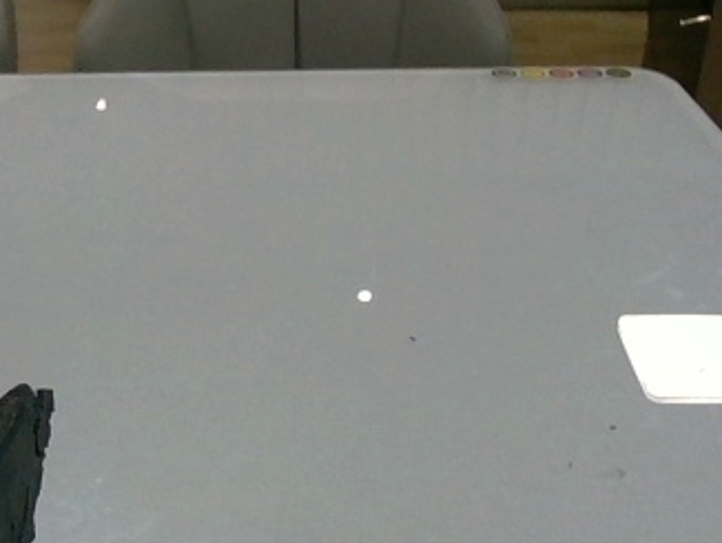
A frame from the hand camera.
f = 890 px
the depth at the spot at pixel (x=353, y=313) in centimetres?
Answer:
55.5 cm
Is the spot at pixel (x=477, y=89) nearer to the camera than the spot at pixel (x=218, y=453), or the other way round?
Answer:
the spot at pixel (x=218, y=453)
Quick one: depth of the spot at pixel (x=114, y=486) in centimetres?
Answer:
43.0 cm
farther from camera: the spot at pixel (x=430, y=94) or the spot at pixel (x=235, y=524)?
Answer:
the spot at pixel (x=430, y=94)
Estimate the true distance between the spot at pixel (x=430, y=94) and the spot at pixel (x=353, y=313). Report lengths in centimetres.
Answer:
36.2 cm
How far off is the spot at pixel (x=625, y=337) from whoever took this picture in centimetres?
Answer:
54.2 cm
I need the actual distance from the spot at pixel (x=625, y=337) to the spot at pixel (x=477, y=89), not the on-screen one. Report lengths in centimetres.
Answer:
38.3 cm
